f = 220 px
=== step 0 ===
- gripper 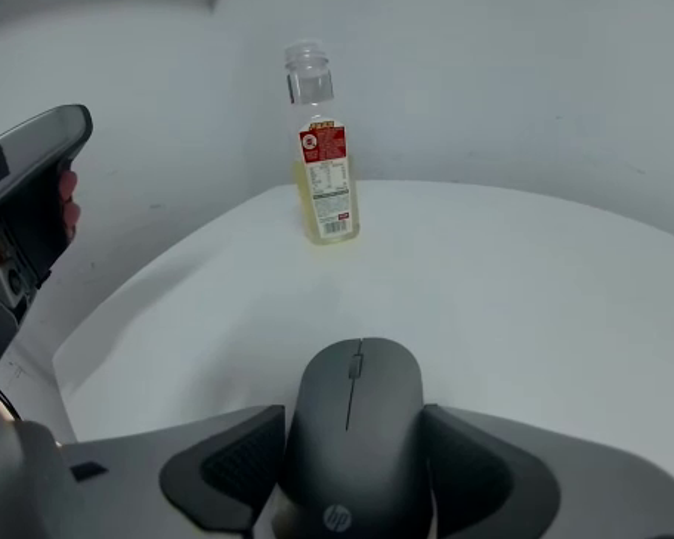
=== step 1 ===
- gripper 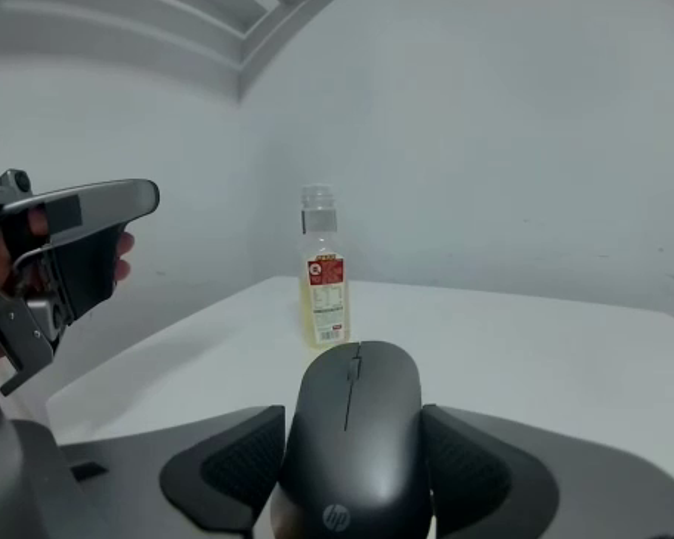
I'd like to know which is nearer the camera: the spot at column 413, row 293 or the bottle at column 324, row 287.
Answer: bottle at column 324, row 287
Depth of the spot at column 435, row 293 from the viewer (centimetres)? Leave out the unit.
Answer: 46.7
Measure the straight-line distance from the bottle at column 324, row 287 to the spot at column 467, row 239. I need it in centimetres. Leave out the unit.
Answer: 51.6
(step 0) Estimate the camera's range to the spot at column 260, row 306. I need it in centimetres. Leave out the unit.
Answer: 19.0
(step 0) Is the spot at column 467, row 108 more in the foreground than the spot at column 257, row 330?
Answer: no
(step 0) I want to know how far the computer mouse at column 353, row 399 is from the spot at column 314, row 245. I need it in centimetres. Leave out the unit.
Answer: 20.8
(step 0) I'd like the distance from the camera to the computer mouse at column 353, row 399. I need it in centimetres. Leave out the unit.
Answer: 7.8
